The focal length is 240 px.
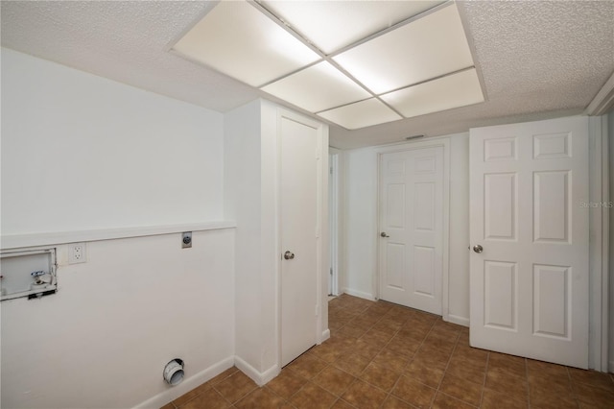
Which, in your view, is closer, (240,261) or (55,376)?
(55,376)

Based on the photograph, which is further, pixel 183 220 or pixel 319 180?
pixel 319 180

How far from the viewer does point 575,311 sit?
207 cm

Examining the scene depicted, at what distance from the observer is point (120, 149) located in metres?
1.66

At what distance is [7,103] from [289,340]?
2398 millimetres

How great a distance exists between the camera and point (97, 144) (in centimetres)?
157

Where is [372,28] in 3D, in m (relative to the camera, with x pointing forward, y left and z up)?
(1.12, -0.30, 0.81)

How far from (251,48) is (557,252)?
2891mm

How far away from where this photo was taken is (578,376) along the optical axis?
1946mm

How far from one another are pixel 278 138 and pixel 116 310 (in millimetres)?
1619

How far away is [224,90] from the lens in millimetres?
1748

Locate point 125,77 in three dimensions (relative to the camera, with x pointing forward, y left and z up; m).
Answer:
(1.57, 1.18, 0.82)

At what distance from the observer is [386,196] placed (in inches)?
135

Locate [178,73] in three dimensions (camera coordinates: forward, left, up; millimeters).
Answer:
(1514, 798, 815)

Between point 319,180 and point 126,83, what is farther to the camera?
point 319,180

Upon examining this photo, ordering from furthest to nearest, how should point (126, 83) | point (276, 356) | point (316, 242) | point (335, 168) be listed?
point (335, 168) → point (316, 242) → point (276, 356) → point (126, 83)

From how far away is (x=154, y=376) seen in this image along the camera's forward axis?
5.57 ft

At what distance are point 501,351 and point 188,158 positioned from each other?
3.31 meters

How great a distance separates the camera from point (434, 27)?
3.66 ft

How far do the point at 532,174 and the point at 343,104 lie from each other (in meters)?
1.81

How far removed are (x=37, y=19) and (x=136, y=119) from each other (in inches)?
27.0

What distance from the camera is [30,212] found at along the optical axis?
53.4 inches

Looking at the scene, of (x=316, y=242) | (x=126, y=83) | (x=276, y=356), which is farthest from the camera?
(x=316, y=242)
